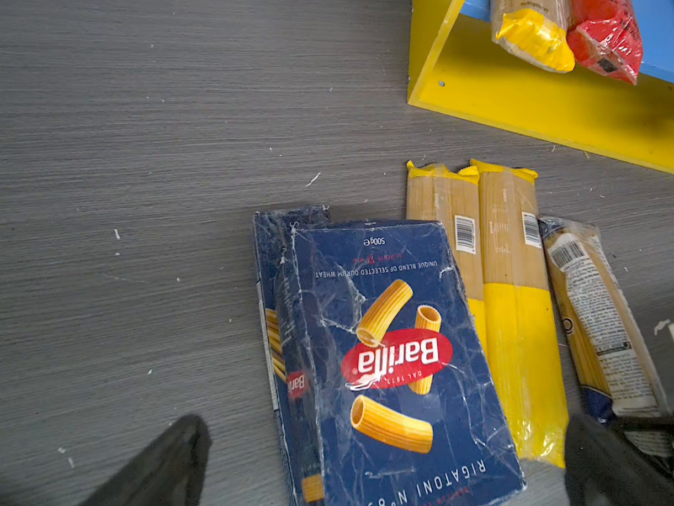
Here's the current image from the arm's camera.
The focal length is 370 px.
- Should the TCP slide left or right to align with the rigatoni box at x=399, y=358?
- right
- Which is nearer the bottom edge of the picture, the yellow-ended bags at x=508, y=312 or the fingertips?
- the fingertips
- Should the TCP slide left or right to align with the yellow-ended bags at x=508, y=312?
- right
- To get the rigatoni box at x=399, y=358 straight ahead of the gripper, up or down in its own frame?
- down
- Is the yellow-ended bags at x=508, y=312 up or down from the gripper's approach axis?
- down
